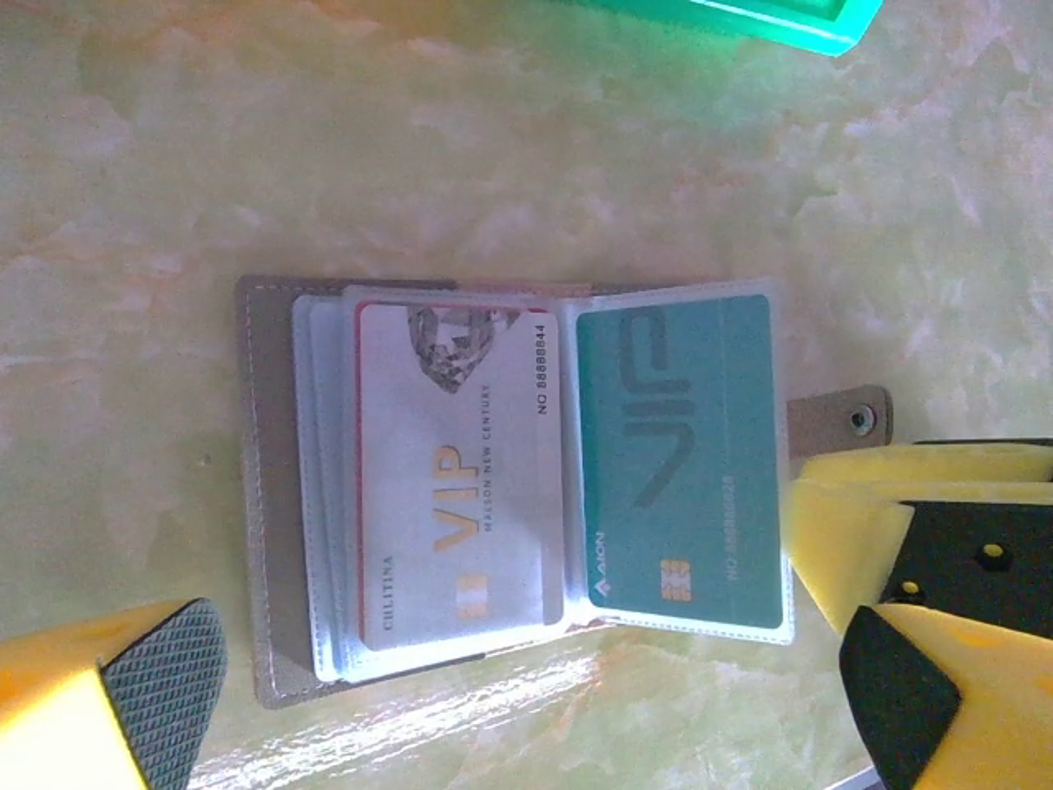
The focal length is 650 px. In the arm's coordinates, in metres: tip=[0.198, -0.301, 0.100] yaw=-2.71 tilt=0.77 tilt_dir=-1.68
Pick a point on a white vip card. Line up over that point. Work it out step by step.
White vip card: pixel (453, 478)
Spot straight below the gripper: (404, 547)
Error right in the picture ~ 0.012 m
Error up in the picture ~ 0.017 m
Picture right, in the arm's axes = (cos(yaw), sin(yaw)) = (cos(-2.71), sin(-2.71)) = (-0.908, -0.418)
Picture up, in the arm's axes = (-sin(yaw), cos(yaw)) = (0.418, -0.908)
Move = error right * picture right + error up * picture up = 0.012 * (-0.908, -0.418) + 0.017 * (0.418, -0.908) = (-0.004, -0.020) m
Goal = tip + move = (0.198, -0.301) + (-0.004, -0.020) = (0.194, -0.321) m
Distance to move = sqrt((-0.004)**2 + (-0.020)**2) = 0.02040 m
Lined up before the move (within 0.02 m)? 0.02040 >= 0.02, so no
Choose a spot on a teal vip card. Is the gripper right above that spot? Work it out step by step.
Teal vip card: pixel (677, 468)
Spot straight below the gripper: (404, 547)
Error right in the picture ~ 0.063 m
Error up in the picture ~ 0.020 m
Picture right, in the arm's axes = (cos(yaw), sin(yaw)) = (cos(-2.71), sin(-2.71)) = (-0.908, -0.418)
Picture up, in the arm's axes = (-sin(yaw), cos(yaw)) = (0.418, -0.908)
Move = error right * picture right + error up * picture up = 0.063 * (-0.908, -0.418) + 0.020 * (0.418, -0.908) = (-0.049, -0.044) m
Goal = tip + move = (0.198, -0.301) + (-0.049, -0.044) = (0.149, -0.345) m
Distance to move = sqrt((-0.049)**2 + (-0.044)**2) = 0.066 m
Lined up (within 0.02 m)? 0.066 >= 0.02, so no
